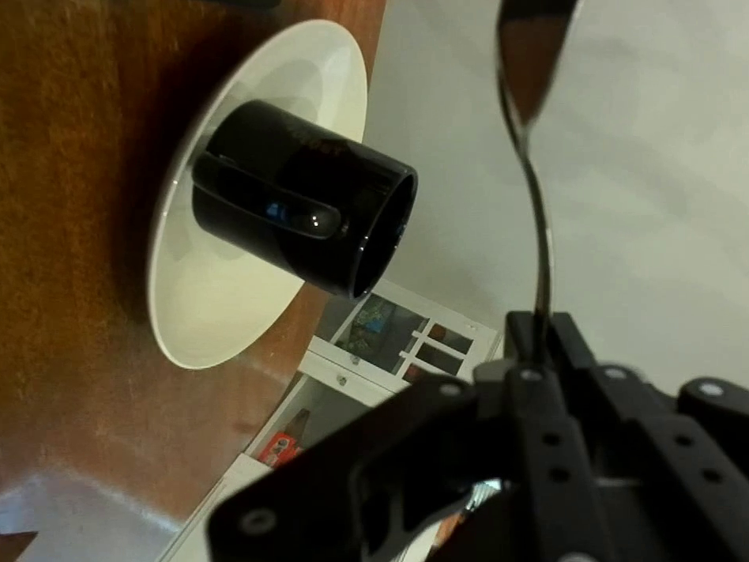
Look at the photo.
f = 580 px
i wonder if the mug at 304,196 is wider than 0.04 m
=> yes
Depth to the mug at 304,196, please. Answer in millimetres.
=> 264 mm
